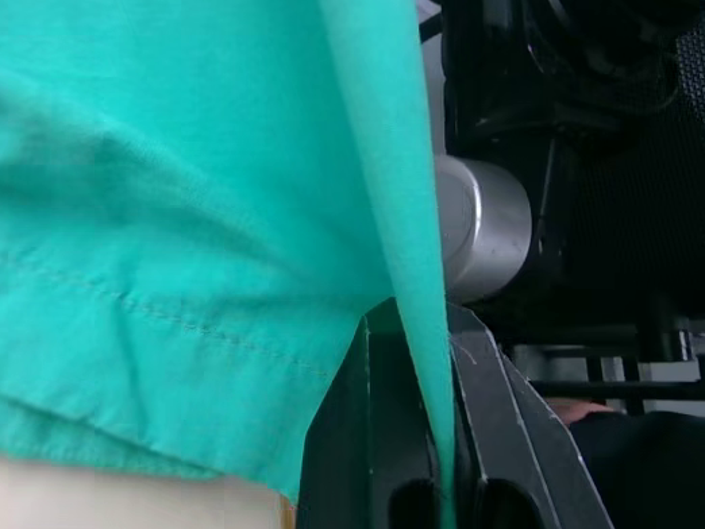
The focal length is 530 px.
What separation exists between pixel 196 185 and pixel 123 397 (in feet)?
0.133

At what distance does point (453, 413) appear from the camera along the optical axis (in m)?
0.066

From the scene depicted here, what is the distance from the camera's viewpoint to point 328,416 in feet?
0.208

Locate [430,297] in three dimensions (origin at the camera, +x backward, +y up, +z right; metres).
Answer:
(-0.067, -0.004, 0.010)

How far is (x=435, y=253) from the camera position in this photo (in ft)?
0.220

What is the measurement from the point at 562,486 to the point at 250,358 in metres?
0.061

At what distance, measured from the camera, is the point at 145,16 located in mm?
100

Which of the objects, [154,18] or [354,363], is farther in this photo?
[154,18]

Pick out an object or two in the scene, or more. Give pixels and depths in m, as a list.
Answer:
- teal cloth [193, 192]: 0.098 m

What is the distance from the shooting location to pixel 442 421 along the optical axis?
0.064m

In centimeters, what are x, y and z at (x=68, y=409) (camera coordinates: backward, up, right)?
(-9.3, -2.6, -5.0)

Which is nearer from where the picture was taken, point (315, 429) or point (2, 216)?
point (315, 429)

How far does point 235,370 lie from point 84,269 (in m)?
0.033

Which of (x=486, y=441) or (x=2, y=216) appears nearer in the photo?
(x=486, y=441)

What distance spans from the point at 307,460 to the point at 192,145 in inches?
2.53

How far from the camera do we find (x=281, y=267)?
9.9 cm

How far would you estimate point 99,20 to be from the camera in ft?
0.325

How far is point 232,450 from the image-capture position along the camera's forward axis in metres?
0.101
